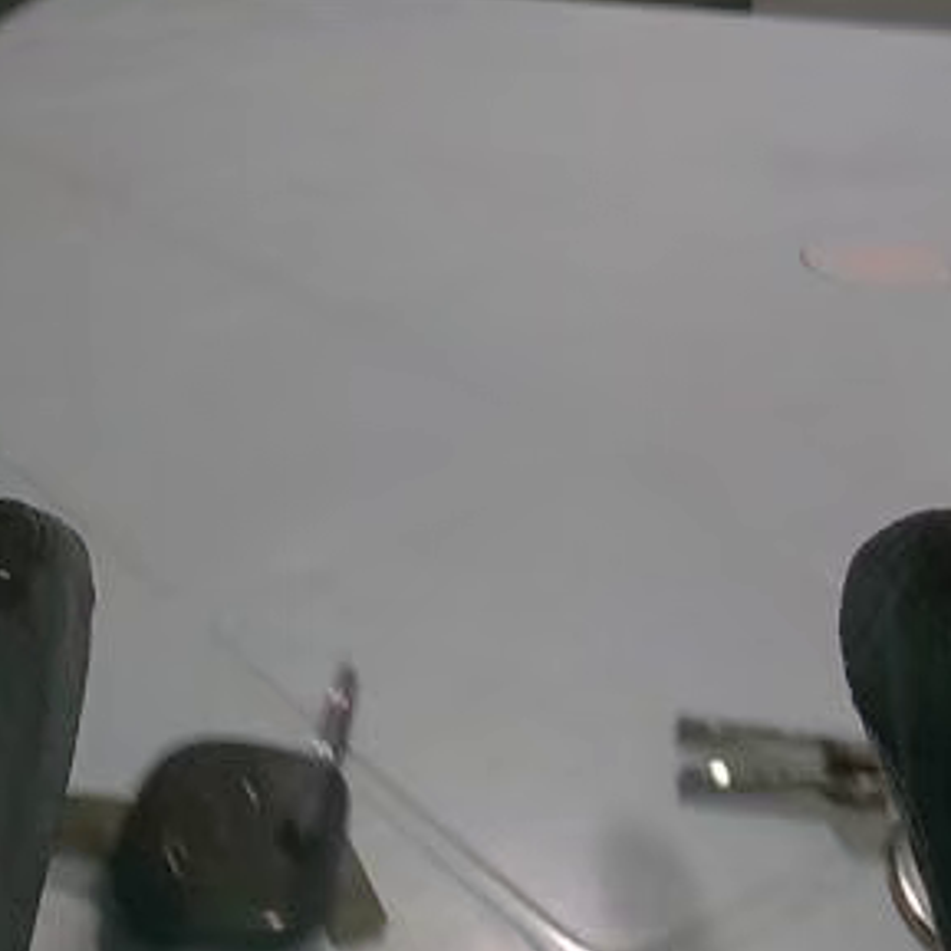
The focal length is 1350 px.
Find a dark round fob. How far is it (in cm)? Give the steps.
Pixel: (231, 840)
Endpoints: (120, 833), (342, 858)
Size in the image = sqrt((342 - 120)**2 + (858 - 833)**2) = 223 px
True size ~ 3.3 cm
Distance = focal length * true size / size in the image = 1350 * 3.3 / 223 = 20.0 cm
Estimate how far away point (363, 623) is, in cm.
26.0
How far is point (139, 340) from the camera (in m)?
0.365
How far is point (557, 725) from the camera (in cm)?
23.5
